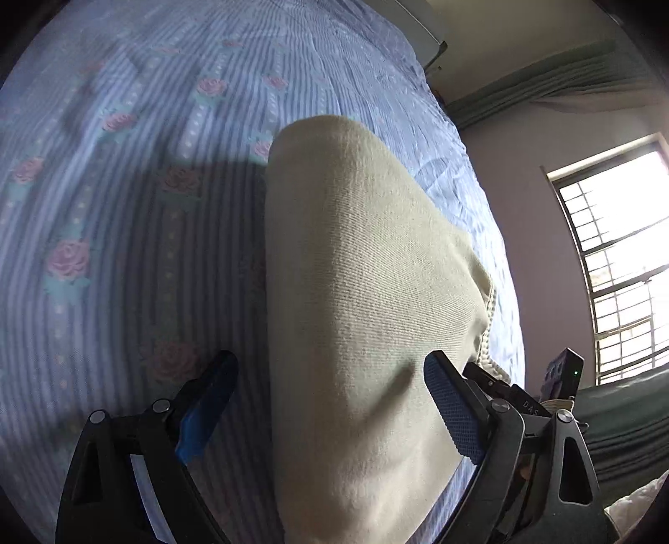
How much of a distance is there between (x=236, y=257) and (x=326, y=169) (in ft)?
0.201

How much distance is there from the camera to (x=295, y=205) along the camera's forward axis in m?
0.099

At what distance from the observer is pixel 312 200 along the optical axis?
0.097m

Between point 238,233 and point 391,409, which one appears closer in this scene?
point 391,409

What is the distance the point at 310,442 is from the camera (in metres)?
0.081

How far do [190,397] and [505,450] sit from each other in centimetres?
9.8

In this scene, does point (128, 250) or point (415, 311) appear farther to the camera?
point (415, 311)

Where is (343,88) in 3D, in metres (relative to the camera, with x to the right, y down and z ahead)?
(0.015, -0.223, 0.233)

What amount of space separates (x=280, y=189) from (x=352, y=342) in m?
0.070

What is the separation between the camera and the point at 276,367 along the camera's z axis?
0.094 meters

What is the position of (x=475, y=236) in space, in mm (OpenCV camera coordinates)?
(238, -78, 371)

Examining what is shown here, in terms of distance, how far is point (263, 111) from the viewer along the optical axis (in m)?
0.152

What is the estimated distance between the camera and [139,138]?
9.2 cm

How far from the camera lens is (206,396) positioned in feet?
0.248

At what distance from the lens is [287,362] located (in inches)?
3.53

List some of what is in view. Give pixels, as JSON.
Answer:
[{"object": "barred window", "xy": [619, 259]}]

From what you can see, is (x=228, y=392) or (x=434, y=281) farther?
(x=434, y=281)

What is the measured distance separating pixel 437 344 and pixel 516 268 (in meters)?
1.605
